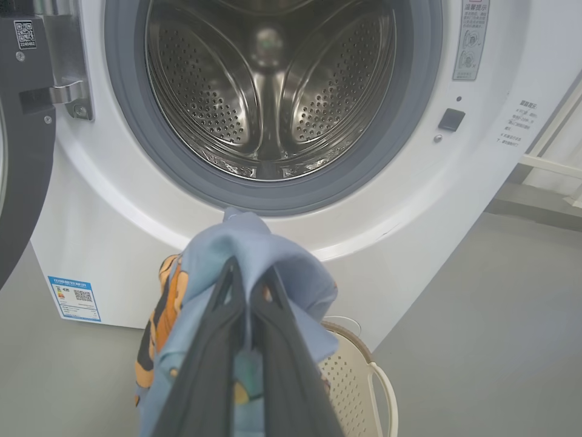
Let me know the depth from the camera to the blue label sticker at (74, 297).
43.4 cm

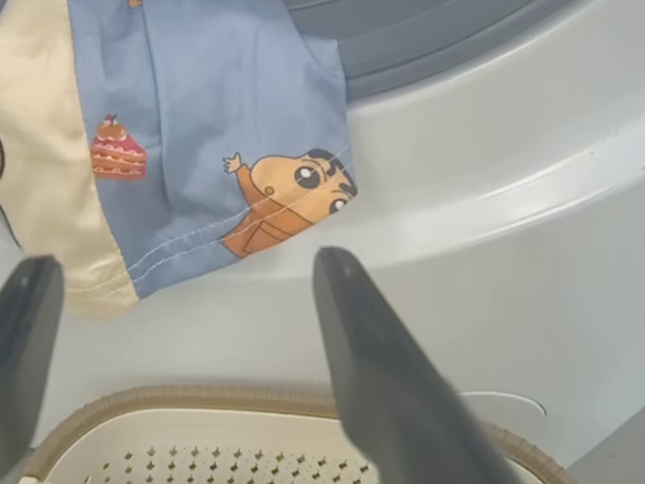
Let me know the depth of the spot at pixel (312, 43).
21.8 cm

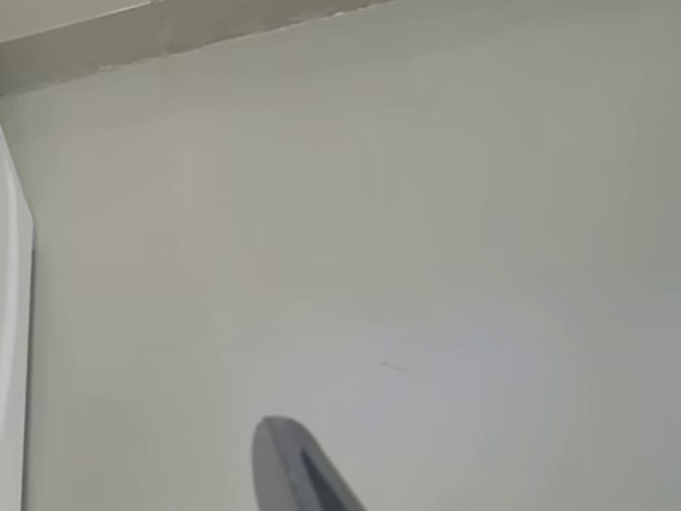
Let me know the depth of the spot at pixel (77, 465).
52.2 cm

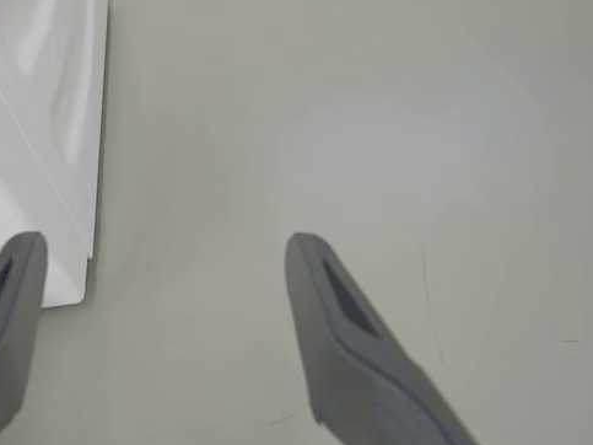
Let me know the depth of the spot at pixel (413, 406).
8.0 cm

